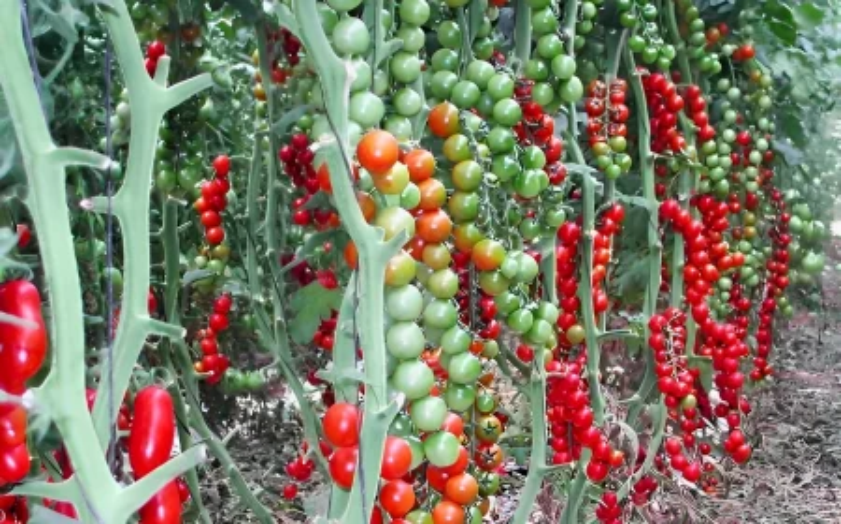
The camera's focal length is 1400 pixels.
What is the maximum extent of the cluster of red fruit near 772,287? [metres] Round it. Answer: 0.30
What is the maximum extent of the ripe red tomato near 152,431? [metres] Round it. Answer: 0.07
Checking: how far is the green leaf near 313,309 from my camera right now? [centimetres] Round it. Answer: 164
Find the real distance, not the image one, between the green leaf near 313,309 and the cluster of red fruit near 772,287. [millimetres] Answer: 934
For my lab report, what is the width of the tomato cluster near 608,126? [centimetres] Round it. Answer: 5
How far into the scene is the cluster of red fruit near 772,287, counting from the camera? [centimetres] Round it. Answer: 226
